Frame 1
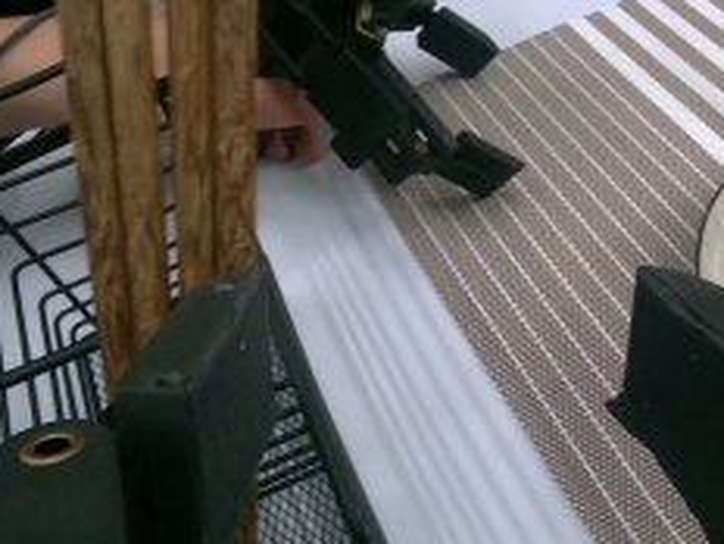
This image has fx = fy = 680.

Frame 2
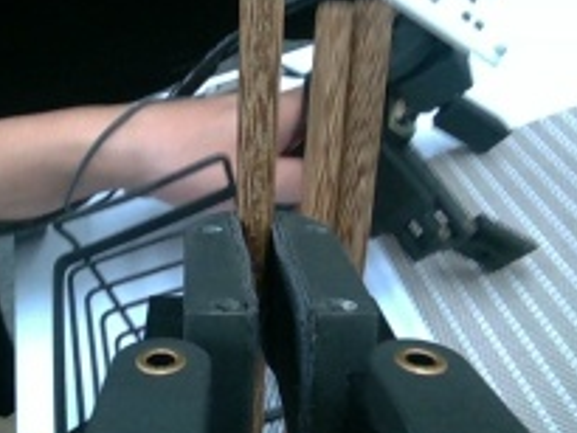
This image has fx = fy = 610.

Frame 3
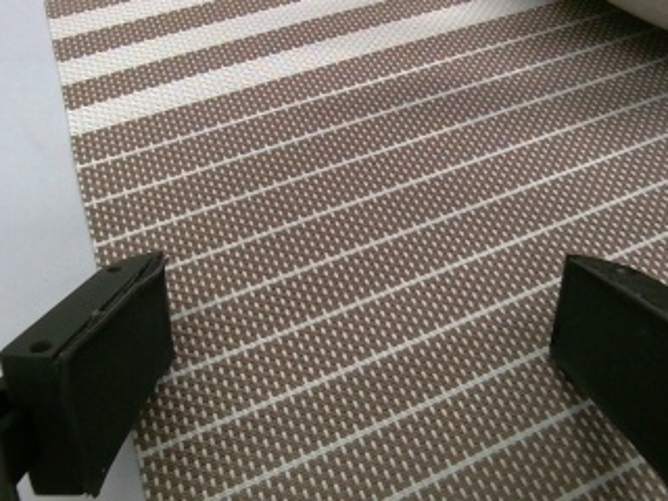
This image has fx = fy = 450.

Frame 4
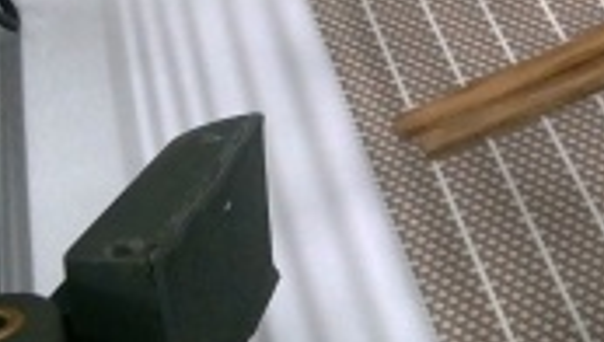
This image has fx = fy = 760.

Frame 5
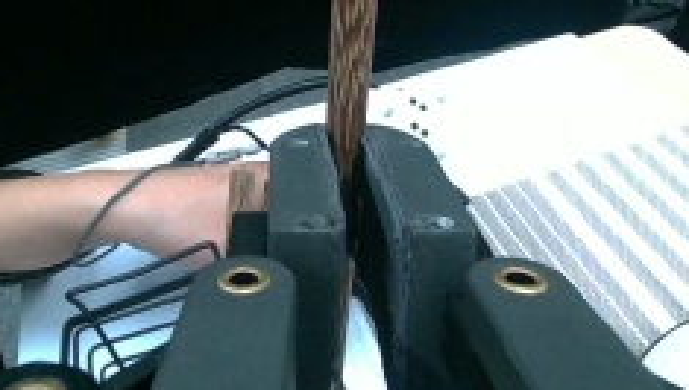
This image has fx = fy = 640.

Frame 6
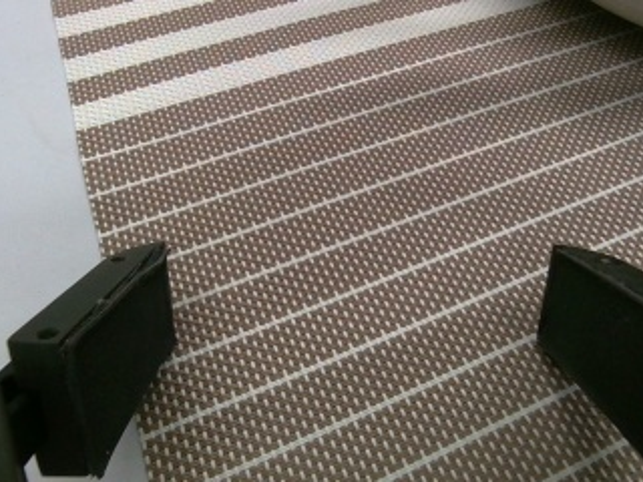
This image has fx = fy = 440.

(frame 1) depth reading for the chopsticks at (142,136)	112 millimeters
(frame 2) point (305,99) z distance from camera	318 millimeters
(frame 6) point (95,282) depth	71 millimeters
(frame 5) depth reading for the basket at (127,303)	424 millimeters
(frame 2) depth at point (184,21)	1220 millimeters
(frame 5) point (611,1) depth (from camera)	1498 millimeters
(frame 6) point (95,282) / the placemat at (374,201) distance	71 millimeters
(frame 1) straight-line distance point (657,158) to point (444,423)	171 millimeters
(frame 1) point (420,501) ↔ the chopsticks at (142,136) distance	182 millimeters
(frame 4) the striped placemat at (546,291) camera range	139 millimeters
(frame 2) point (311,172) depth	129 millimeters
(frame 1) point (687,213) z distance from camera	303 millimeters
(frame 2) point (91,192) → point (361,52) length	226 millimeters
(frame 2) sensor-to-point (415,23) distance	263 millimeters
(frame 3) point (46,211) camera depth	116 millimeters
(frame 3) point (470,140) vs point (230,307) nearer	point (230,307)
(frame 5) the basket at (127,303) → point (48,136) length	996 millimeters
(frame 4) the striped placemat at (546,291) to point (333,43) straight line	75 millimeters
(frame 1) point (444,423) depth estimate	264 millimeters
